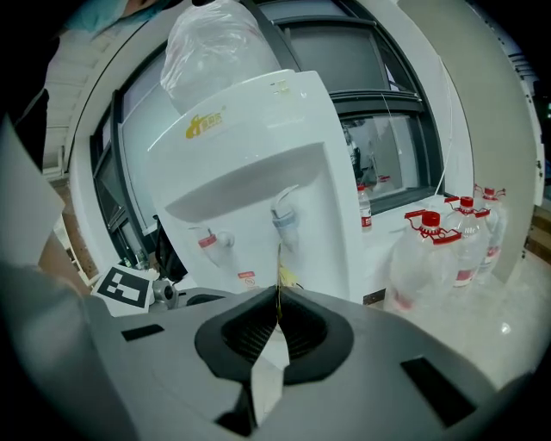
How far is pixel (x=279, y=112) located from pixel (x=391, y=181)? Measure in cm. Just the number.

155.6

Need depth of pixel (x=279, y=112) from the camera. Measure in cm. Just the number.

12.0

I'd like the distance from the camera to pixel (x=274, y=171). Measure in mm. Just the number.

162

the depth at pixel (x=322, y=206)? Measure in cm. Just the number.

17.3

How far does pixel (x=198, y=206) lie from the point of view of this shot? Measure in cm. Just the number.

19.1

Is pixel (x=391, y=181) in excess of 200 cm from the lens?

no

